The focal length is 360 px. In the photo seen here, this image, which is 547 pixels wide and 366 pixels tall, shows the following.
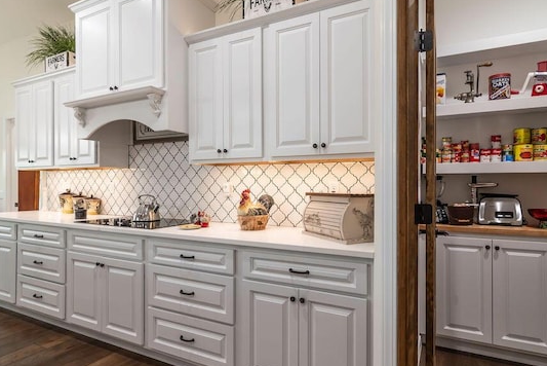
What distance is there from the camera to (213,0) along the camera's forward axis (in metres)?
3.16

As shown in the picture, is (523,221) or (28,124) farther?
(28,124)

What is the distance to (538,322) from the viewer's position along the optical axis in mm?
2312

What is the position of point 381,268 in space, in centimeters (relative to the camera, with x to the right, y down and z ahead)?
(47, 38, 156)

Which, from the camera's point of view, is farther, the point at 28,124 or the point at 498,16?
the point at 28,124

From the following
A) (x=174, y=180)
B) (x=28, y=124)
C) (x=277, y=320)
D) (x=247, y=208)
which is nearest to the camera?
(x=277, y=320)

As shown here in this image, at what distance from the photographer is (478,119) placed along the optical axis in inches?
110

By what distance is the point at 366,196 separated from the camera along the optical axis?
2.01 metres

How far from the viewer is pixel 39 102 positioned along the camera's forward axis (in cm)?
388

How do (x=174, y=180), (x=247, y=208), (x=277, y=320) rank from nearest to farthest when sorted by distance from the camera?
(x=277, y=320) < (x=247, y=208) < (x=174, y=180)

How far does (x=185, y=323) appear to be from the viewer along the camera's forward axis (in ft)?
7.65

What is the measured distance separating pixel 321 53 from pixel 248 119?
2.16 feet

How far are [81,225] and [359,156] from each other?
220 cm

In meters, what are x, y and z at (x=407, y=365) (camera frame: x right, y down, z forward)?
(0.59, 0.80, 1.55)

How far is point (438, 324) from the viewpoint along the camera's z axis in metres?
2.63

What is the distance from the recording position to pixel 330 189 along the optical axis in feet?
8.44

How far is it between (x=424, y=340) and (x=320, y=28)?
189 cm

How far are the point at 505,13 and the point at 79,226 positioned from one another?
367 centimetres

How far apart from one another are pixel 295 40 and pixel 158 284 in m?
1.85

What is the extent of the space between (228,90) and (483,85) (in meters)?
2.01

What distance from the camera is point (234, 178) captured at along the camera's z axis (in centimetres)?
303

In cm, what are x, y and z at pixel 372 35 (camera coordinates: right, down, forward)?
(57, -85, 206)
